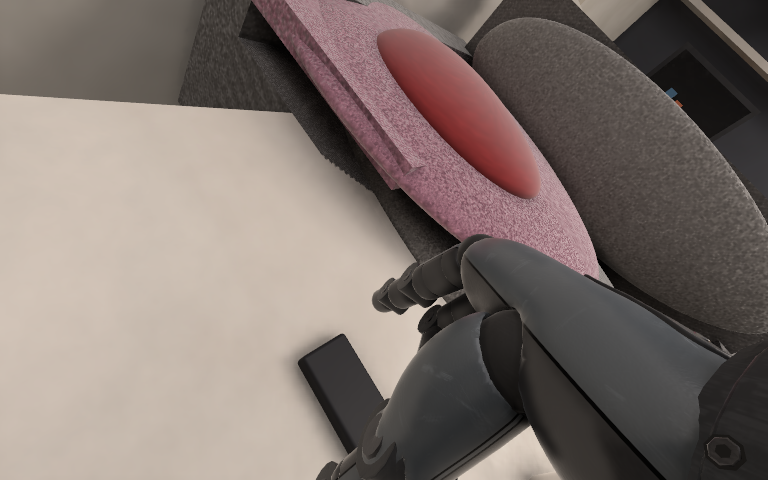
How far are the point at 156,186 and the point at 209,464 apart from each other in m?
0.27

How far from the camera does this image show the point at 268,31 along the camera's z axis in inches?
25.63

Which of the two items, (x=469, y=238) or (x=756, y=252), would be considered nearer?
(x=469, y=238)

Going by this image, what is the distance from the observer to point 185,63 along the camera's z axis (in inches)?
31.09

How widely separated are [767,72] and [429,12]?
2.68 metres

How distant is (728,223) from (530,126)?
0.56m

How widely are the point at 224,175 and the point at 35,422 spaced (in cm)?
28.8

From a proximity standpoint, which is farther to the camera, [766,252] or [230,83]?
[766,252]

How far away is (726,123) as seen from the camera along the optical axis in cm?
209.6

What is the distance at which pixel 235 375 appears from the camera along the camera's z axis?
0.30m

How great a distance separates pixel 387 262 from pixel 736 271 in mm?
974

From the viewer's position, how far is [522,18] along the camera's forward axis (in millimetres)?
1053

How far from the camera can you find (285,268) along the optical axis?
0.40 meters

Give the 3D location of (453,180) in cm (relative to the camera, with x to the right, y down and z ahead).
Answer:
(10.8, -9.3, 52.6)

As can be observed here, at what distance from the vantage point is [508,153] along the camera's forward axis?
0.59 m

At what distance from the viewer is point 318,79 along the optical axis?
1.684ft

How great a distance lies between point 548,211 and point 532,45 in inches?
25.41

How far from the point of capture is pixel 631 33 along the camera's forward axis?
274.1 centimetres

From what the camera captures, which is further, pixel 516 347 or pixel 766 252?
pixel 766 252

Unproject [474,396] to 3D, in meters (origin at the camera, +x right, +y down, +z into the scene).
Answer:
(0.021, 0.036, 0.079)

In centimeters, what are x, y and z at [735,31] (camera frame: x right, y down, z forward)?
(251.6, -149.2, 241.9)

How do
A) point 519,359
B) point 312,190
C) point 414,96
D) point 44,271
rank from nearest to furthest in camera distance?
point 519,359
point 44,271
point 312,190
point 414,96

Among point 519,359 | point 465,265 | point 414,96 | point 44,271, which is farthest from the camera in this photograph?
point 414,96
